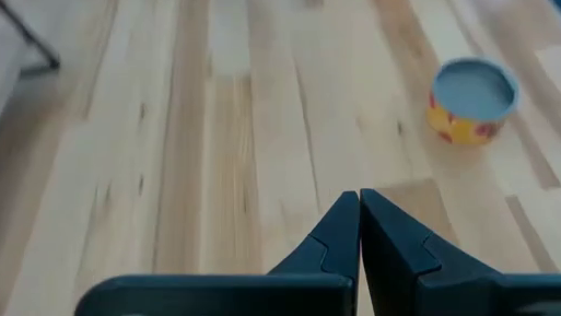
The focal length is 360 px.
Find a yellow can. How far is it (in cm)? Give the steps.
Position in the image: (475, 92)
Edge pixels: (443, 139), (494, 64)
Span in pixels = √((494 - 443)² + (139 - 64)²) = 91 px
True span ≈ 7.3 cm
Distance = focal length × true span / span in pixels = 360 × 7.3 / 91 = 28.9 cm
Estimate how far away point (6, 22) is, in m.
0.42
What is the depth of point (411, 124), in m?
0.29
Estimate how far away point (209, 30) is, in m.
0.38
